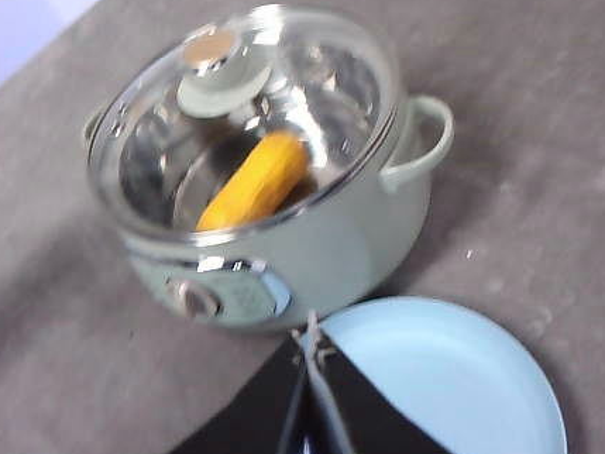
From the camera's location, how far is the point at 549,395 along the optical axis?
389 millimetres

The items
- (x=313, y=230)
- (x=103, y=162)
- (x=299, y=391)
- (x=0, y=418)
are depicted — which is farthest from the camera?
(x=0, y=418)

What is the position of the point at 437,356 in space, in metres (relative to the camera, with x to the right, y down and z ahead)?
(0.095, 0.090, 0.444)

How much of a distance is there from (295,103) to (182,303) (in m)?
0.207

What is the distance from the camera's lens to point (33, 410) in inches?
20.77

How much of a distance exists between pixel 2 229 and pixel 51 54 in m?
0.328

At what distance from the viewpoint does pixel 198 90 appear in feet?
1.474

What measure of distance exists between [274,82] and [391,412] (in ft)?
1.529

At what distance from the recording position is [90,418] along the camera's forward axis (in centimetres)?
50.6

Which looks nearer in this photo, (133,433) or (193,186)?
(133,433)

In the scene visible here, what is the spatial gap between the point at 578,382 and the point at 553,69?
0.307m

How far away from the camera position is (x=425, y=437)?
0.291ft

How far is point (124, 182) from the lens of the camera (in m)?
0.483

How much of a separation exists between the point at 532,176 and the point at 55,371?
17.01 inches

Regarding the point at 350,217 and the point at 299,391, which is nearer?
the point at 299,391

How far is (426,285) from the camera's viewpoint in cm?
48.9

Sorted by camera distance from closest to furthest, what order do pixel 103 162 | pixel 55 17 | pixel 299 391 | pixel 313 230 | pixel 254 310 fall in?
pixel 299 391, pixel 313 230, pixel 254 310, pixel 103 162, pixel 55 17

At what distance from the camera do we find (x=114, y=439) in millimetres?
488

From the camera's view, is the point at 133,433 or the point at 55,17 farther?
the point at 55,17

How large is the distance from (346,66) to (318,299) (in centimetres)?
18.3

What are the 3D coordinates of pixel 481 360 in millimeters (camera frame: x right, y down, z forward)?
(121, 90, 430)

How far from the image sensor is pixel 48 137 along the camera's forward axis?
0.771m

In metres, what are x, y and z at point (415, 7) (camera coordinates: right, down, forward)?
(0.126, -0.246, 0.712)
